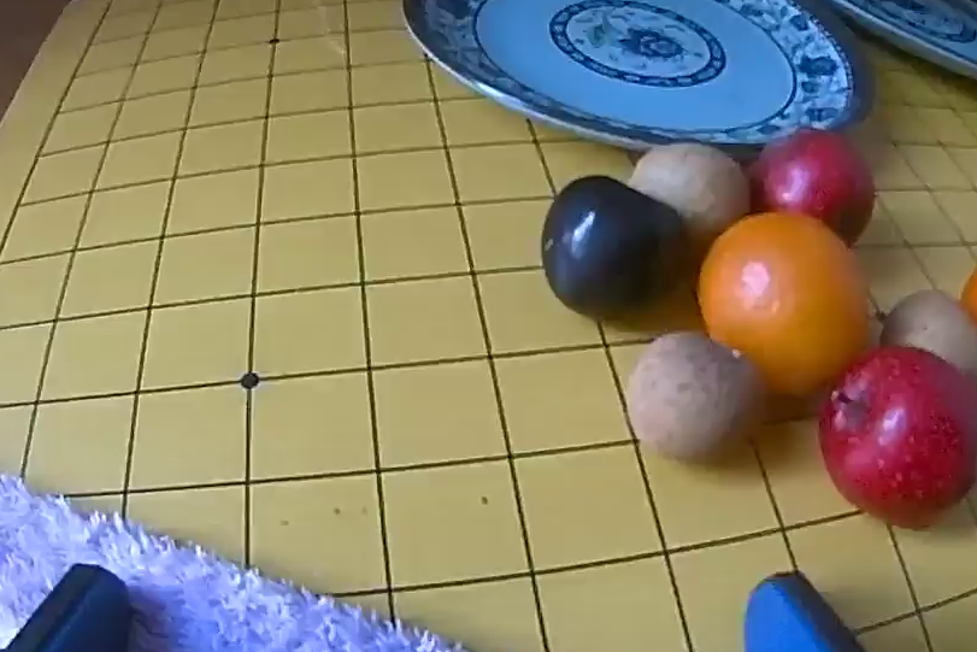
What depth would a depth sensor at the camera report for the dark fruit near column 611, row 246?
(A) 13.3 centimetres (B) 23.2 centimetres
(A)
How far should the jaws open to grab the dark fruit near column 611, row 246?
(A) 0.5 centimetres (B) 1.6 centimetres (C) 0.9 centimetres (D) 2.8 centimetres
(D)
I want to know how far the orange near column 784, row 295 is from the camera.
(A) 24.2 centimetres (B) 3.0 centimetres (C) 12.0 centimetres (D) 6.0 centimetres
(C)
